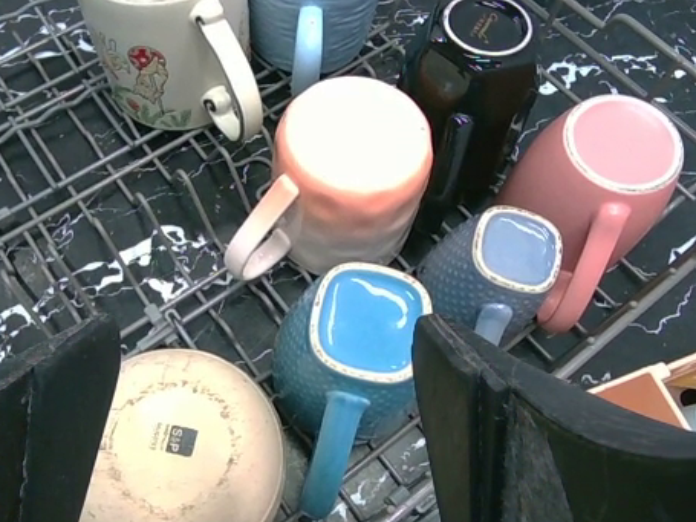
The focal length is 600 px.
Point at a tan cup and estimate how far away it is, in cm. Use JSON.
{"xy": [187, 481], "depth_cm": 22.8}
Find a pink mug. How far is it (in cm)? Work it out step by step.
Location: (598, 173)
Opposite edges: (523, 156), (633, 244)
Span in the image = sqrt((633 - 523)^2 + (244 - 156)^2) = 141 px
Real span ≈ 7.1 cm
Distance = focal length * real span / span in the image = 600 * 7.1 / 141 = 30.2 cm
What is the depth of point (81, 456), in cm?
12.0
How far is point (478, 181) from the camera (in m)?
0.38
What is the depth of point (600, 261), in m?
0.29
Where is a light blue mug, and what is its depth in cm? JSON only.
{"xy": [344, 372], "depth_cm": 24.1}
